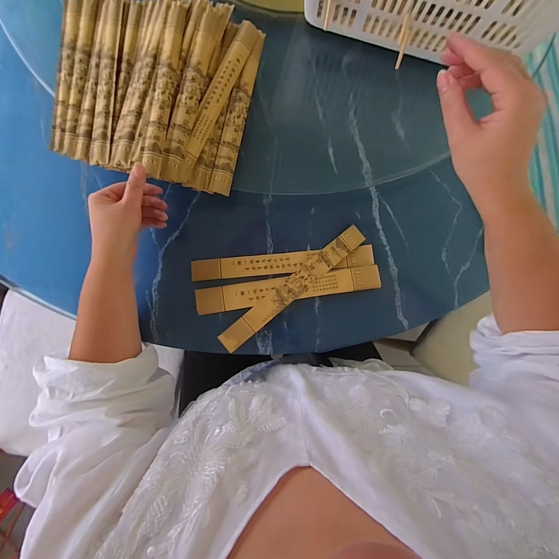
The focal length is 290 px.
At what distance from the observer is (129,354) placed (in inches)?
14.89

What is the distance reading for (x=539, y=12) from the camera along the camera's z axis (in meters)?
0.353

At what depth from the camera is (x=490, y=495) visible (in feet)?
0.659

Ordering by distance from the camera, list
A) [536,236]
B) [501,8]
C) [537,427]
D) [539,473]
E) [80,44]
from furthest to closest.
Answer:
1. [80,44]
2. [501,8]
3. [536,236]
4. [537,427]
5. [539,473]

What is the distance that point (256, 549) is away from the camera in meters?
0.186

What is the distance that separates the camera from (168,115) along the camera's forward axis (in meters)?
0.389

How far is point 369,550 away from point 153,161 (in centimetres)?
42.8

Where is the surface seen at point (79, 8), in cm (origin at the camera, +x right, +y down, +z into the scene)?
(-29.7, -40.3, 43.6)

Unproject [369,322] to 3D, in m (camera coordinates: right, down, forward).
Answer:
(0.136, 0.064, 0.442)

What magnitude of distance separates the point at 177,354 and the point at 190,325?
33.3cm

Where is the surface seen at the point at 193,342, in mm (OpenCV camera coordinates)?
(-131, 95, 445)

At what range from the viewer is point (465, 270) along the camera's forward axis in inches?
17.88

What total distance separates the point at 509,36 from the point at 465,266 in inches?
12.24

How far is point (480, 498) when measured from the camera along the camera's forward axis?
0.200 metres

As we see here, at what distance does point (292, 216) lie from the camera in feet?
1.491

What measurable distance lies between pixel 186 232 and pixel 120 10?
33.8cm

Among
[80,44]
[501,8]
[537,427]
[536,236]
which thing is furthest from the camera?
[80,44]

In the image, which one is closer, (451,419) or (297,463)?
(297,463)

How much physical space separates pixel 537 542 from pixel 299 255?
0.352m

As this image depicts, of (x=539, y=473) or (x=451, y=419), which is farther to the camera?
(x=451, y=419)

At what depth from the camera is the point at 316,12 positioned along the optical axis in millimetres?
427

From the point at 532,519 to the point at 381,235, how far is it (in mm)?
349

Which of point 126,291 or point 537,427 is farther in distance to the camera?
point 126,291
